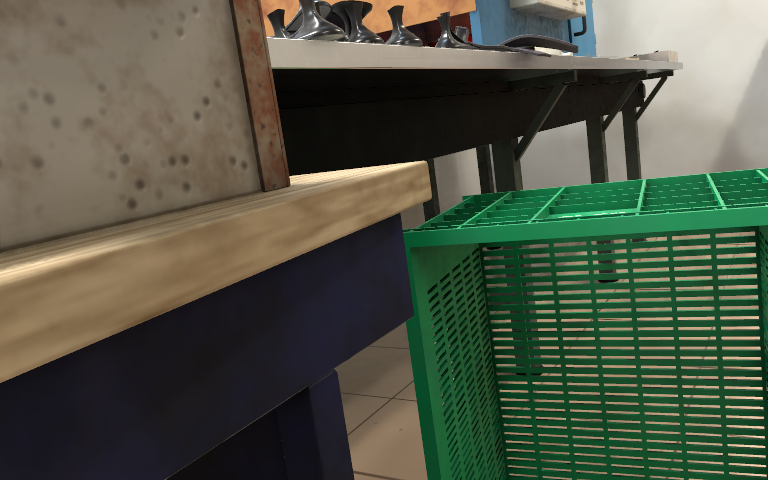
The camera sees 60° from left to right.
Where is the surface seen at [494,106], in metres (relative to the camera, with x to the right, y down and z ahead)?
(0.243, -0.294, 1.468)

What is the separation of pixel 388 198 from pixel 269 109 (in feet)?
0.308

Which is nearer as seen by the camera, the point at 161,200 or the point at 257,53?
the point at 161,200

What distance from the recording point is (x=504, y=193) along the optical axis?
902 mm

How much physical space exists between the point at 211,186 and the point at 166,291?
126 mm

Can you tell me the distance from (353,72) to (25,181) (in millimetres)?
495

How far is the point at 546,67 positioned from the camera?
124.3 centimetres

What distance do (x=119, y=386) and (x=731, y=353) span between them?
785mm

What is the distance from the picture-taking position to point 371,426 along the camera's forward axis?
150.9cm

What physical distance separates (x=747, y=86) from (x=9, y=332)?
3603 millimetres

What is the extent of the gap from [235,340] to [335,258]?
0.309 ft

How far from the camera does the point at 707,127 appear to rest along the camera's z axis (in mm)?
3318

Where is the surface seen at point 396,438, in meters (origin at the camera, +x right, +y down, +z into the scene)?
(0.027, 0.427, 1.434)

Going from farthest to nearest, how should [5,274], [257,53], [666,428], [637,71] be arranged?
[637,71]
[666,428]
[257,53]
[5,274]

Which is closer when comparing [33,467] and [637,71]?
[33,467]

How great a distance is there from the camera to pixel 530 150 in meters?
3.803

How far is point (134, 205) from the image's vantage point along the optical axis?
0.328 m

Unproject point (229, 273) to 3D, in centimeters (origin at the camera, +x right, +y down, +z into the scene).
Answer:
(-6.7, 1.5, 29.0)

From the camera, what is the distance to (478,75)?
113.7 centimetres

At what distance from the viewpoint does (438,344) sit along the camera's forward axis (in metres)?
0.749

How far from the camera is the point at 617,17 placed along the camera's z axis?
3420 mm

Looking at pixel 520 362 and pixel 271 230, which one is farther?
pixel 520 362

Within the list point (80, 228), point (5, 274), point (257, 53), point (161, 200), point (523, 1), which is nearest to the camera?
point (5, 274)
